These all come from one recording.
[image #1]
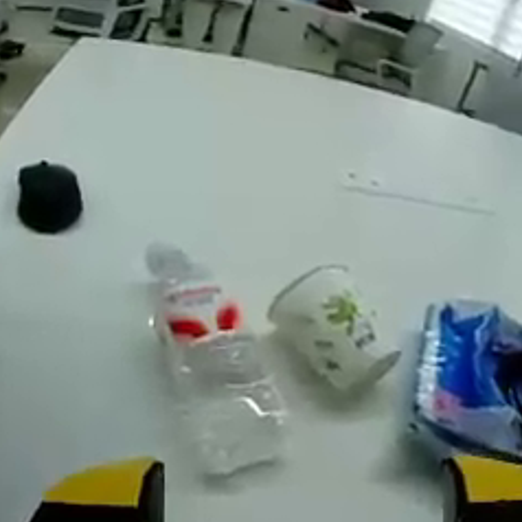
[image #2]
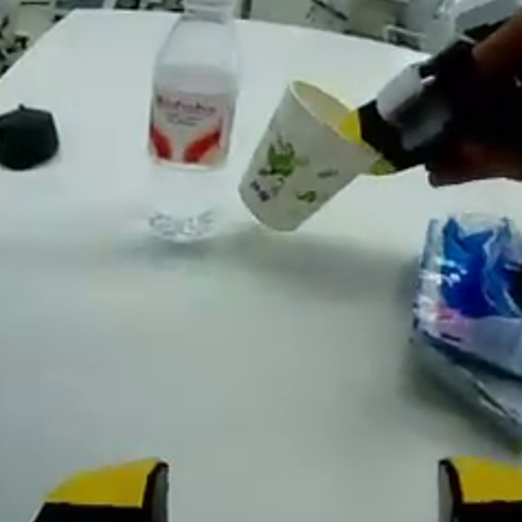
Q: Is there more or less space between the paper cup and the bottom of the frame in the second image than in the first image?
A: more
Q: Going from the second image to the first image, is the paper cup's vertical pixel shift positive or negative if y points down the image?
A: positive
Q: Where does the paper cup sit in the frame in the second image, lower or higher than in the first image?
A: higher
